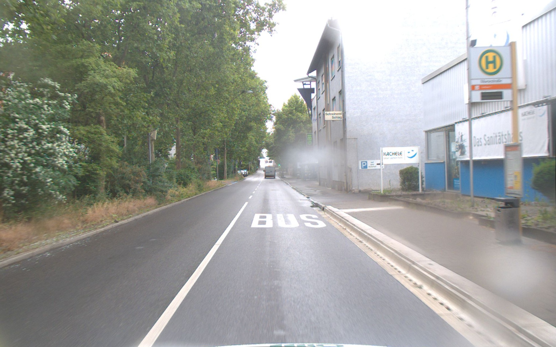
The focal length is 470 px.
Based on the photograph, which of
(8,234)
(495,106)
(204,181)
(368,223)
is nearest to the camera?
(8,234)

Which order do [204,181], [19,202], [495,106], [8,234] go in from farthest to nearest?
1. [204,181]
2. [495,106]
3. [19,202]
4. [8,234]

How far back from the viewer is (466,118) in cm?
1764

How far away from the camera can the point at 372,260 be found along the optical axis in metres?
8.08

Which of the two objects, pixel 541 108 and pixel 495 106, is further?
pixel 495 106

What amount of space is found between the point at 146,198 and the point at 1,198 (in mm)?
8851

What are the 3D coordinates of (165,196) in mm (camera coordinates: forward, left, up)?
(21187, 5292, -1123)

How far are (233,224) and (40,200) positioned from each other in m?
4.99

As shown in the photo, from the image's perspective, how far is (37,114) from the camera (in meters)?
9.99

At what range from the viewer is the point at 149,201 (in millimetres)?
18952

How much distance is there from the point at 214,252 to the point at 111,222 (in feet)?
19.4

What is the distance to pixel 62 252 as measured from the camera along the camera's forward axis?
362 inches

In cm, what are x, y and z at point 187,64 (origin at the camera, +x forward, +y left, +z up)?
(2753, 560, 596)

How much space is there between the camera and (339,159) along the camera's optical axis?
31478 millimetres

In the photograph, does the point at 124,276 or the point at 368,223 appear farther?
the point at 368,223

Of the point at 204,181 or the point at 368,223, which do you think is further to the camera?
the point at 204,181

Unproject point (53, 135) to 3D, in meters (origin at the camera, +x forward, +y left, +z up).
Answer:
(11.41, 5.60, 0.83)

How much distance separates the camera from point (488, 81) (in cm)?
806

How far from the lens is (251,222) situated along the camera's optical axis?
13.7m

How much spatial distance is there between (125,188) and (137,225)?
430 centimetres

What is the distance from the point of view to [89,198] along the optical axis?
573 inches

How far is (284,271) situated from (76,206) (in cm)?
746

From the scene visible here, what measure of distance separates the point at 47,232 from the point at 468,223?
937 centimetres
